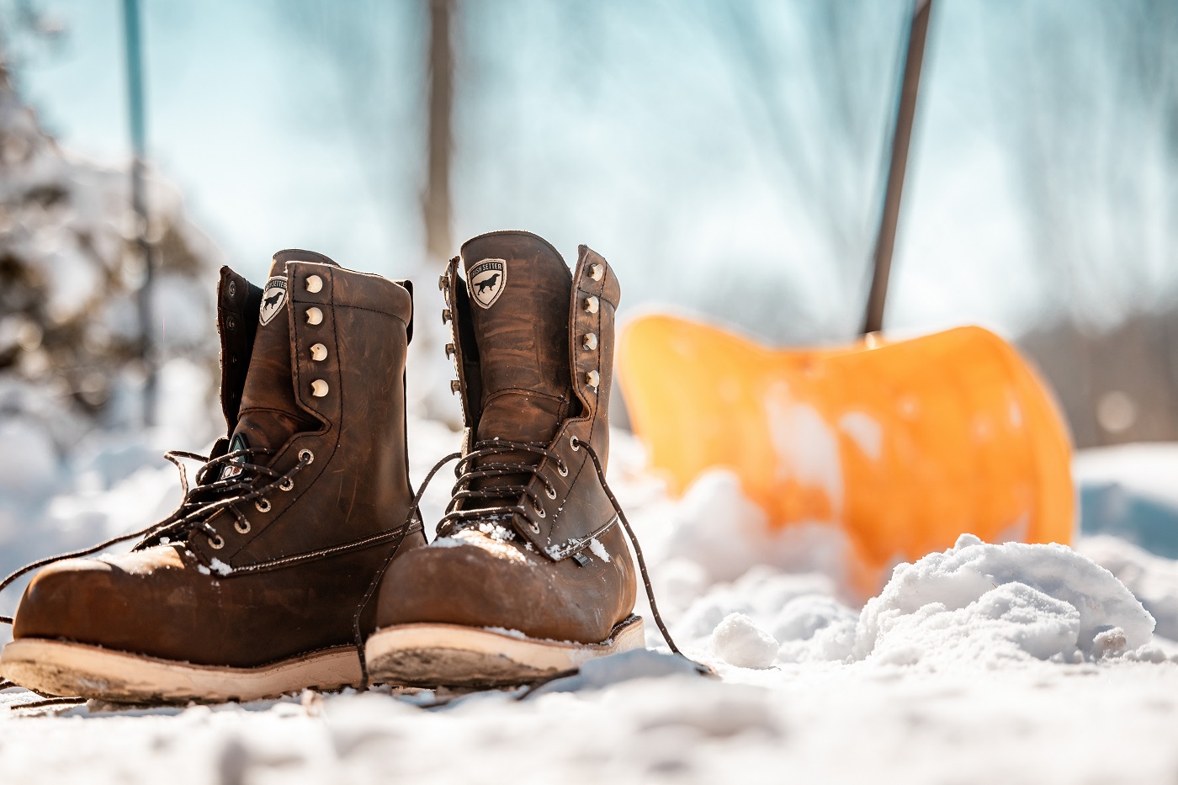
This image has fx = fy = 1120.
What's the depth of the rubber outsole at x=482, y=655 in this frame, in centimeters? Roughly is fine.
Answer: It's about 58 centimeters away.
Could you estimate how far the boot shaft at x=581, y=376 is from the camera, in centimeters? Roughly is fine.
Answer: Its depth is about 70 centimeters.
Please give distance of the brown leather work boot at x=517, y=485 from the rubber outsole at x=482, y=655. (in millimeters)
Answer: Best guess: 126 millimeters.
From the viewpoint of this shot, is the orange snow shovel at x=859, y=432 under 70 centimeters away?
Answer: No
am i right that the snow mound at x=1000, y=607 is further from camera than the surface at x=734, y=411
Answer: No
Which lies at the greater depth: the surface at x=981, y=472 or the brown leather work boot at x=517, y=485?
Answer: The surface at x=981, y=472, I'd say.
